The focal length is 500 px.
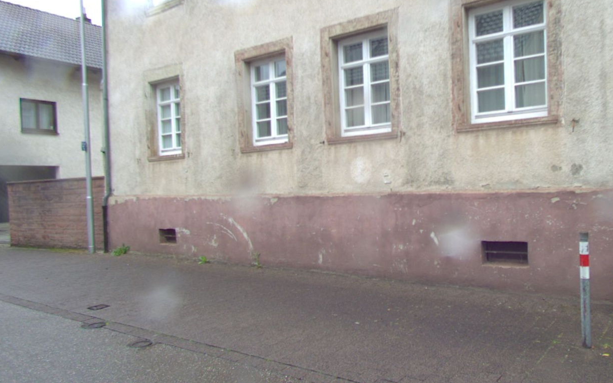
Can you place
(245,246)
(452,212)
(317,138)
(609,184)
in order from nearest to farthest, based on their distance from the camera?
(609,184) < (452,212) < (317,138) < (245,246)

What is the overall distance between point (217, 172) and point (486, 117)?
508cm

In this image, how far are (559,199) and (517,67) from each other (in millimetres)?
1705

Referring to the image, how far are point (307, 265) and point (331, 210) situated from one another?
102 centimetres

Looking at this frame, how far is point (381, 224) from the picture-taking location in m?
6.92

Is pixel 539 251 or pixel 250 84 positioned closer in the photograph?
pixel 539 251

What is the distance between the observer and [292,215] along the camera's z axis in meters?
8.02

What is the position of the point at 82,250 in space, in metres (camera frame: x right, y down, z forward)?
(-5.27, 1.37, 12.70)

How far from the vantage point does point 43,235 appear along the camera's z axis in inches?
537

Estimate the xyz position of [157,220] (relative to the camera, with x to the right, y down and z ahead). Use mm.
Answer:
(-2985, 579, 10610)

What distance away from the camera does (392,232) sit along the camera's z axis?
6.81 meters

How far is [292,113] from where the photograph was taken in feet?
26.5

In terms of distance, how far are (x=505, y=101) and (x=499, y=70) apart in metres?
0.43

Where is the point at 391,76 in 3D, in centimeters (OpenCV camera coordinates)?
(119, -154, 685)

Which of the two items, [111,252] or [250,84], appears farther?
[111,252]

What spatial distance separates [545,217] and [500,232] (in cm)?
57

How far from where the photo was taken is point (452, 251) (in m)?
6.21

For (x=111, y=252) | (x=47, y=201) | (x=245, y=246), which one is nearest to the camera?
(x=245, y=246)

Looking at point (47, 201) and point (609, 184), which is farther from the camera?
point (47, 201)

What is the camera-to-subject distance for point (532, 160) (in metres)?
5.52

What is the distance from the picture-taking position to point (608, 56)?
499 centimetres

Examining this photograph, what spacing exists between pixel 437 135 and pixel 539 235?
1.79m

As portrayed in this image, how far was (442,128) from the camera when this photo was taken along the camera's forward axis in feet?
20.7
